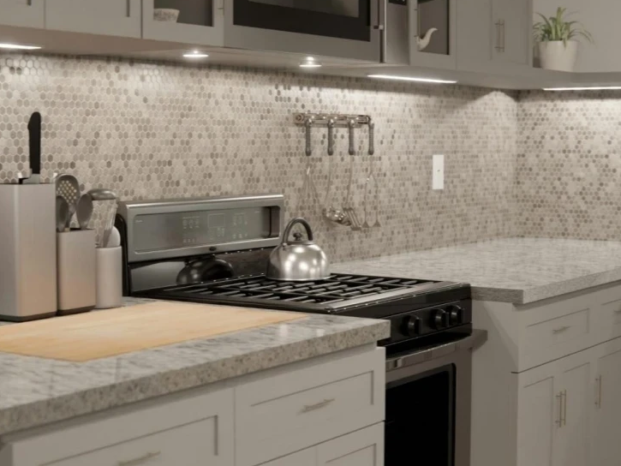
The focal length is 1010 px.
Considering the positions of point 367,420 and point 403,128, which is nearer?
point 367,420

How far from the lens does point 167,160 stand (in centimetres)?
277

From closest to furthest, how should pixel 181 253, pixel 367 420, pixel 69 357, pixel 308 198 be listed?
pixel 69 357 → pixel 367 420 → pixel 181 253 → pixel 308 198

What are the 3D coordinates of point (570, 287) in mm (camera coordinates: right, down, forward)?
(784, 164, 3085)

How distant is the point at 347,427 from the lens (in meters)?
2.18

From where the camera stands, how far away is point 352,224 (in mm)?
3481

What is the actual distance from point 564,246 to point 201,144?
1850mm

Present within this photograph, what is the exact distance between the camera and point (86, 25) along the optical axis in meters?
1.99

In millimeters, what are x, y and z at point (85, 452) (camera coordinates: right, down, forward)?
(-352, 343, 1578)

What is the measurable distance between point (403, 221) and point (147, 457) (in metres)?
2.23

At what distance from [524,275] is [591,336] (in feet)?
1.14

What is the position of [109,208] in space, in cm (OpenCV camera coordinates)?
(-52, -6, 259)

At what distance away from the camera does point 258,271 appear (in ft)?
9.84

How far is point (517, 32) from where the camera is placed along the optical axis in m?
3.69

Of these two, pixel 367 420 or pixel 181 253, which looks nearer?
pixel 367 420

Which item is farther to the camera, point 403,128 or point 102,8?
point 403,128

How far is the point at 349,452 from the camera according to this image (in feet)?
7.18

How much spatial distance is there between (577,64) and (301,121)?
5.14ft

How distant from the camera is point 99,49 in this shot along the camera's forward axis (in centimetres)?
236

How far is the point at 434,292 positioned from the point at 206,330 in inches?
33.6

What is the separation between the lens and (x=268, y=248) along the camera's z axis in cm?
304

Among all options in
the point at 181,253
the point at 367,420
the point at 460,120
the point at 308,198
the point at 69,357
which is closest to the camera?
the point at 69,357

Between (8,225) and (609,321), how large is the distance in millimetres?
2090
